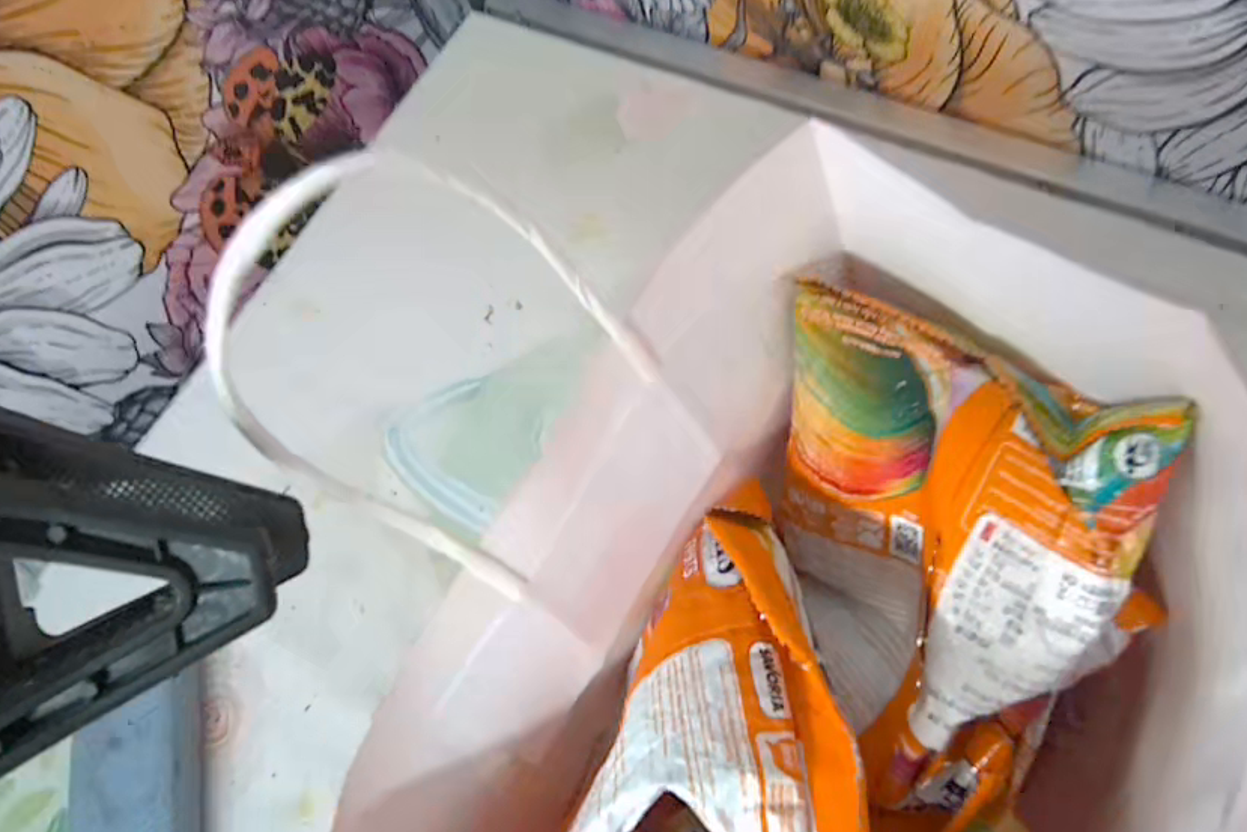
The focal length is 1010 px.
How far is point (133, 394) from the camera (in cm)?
70.7
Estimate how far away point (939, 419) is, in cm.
26.8
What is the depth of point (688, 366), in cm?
27.6
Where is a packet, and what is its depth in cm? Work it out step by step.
Position in the image: (724, 804)
Opposite edges: (620, 724), (866, 824)
Span in pixels = √((866 - 620)² + (824 - 724)²) = 266 px
Real span ≈ 6.0 cm
Depth = focal length × real span / span in pixels = 1010 × 6.0 / 266 = 22.8 cm
